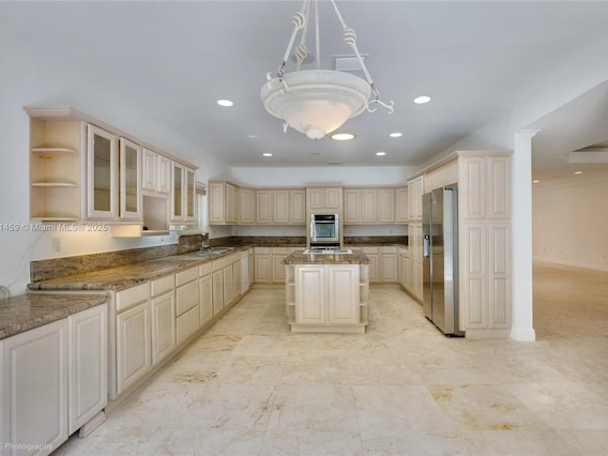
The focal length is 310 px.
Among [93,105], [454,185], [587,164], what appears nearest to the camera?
[93,105]

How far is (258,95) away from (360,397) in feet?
9.45

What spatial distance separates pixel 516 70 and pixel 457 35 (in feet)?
2.91

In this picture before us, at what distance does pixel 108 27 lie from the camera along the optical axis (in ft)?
6.81

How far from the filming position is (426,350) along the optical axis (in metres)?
3.23

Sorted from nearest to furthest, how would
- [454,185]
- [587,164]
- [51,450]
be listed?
[51,450] < [454,185] < [587,164]

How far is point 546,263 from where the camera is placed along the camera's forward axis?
923 centimetres

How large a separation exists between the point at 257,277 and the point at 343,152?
3.05 meters

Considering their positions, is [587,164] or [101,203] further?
[587,164]

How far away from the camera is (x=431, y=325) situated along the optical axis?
157 inches

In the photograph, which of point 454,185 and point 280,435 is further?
point 454,185

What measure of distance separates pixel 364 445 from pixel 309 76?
2.04 m

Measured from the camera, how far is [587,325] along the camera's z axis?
3.79m

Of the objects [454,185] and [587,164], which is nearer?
[454,185]

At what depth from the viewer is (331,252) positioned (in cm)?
482

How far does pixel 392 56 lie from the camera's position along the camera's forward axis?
2.38m

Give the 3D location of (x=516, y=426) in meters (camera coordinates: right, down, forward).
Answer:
(1.39, 1.30, 1.99)

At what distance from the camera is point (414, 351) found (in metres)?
3.20

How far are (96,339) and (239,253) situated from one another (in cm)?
339

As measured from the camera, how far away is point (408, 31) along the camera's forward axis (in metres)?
2.08

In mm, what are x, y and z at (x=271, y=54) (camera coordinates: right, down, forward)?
(-246, -1320, 2370)

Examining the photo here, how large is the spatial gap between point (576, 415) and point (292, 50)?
3246mm

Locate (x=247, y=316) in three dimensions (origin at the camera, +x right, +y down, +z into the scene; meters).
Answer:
(-0.81, 1.28, 4.54)
